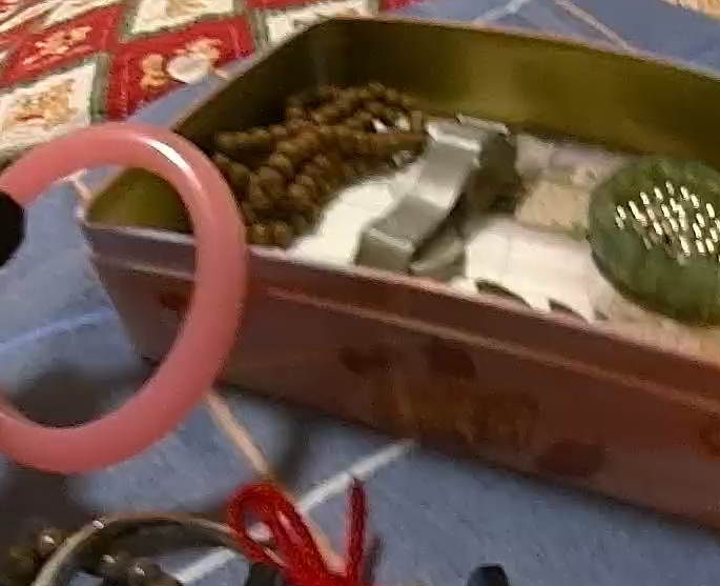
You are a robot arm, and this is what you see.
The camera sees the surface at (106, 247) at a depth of 15.4 cm.
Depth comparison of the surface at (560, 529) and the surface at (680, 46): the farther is the surface at (680, 46).
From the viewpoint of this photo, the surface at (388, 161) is 24.0 cm away.
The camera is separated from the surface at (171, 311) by 15.8 cm.
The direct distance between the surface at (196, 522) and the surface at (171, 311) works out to 5.3 cm.
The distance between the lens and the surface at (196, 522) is 13.4 cm.
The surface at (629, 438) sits 12.0 cm from the camera.
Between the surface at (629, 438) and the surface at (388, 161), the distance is 15.0 cm.
